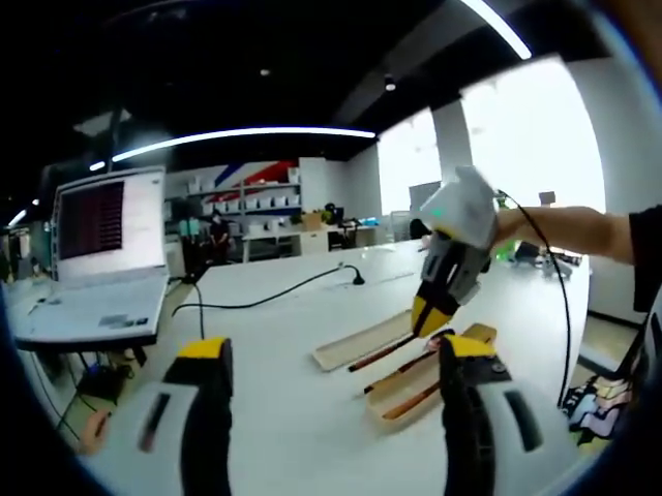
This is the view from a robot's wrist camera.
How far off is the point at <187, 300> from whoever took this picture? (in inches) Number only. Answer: 20.5
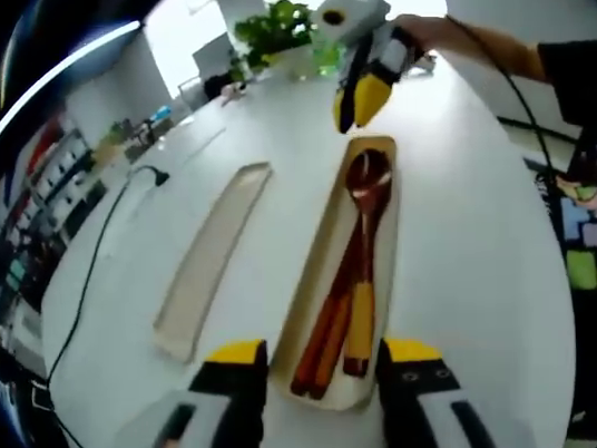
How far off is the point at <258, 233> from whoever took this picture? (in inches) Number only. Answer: 8.4
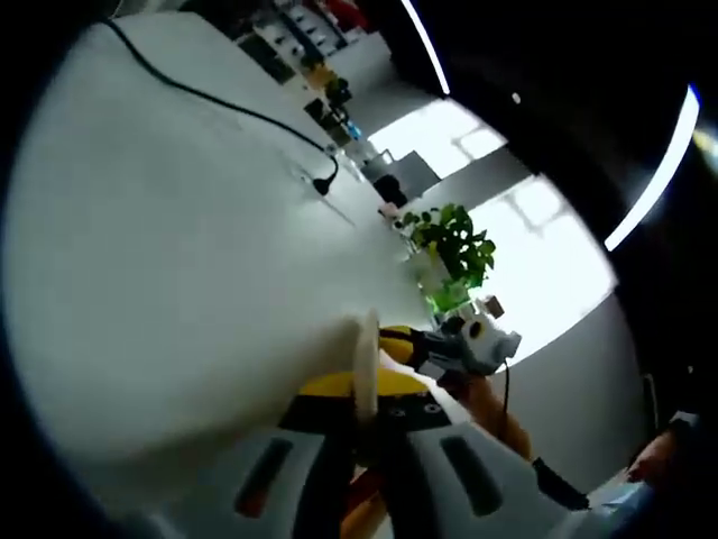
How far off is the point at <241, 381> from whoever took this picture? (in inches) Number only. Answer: 4.4
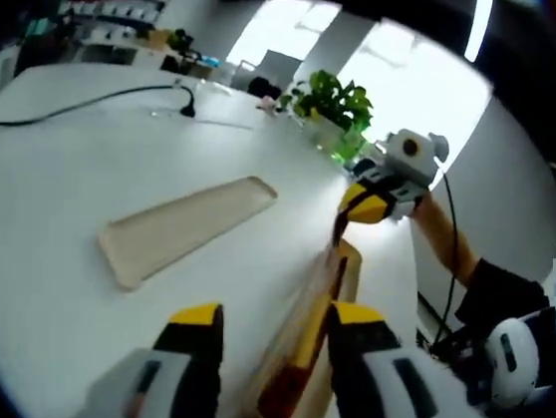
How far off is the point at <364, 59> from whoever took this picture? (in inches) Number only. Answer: 79.8
